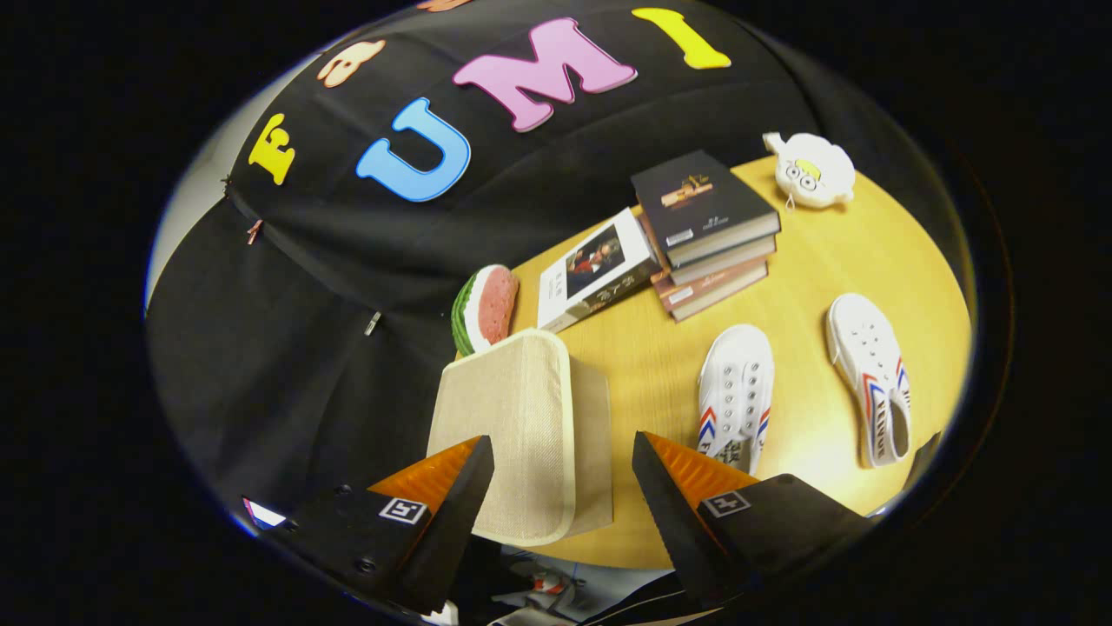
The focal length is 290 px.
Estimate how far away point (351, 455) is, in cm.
68.0
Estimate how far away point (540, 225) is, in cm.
81.2
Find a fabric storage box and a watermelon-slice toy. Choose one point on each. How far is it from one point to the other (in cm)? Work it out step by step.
Fabric storage box: at (530, 426), depth ≈ 26.2 cm
Watermelon-slice toy: at (486, 308), depth ≈ 62.6 cm
Offset across the image ≈ 21.0 cm
Depth offset = 62.6 - 26.2 = 36.4 cm
Total distance = √(offset across the image² + depth offset²) = √(21.0² + 36.4²) = 42.0 cm
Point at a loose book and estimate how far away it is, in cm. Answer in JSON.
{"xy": [596, 278], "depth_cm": 49.7}
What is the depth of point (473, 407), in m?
0.33
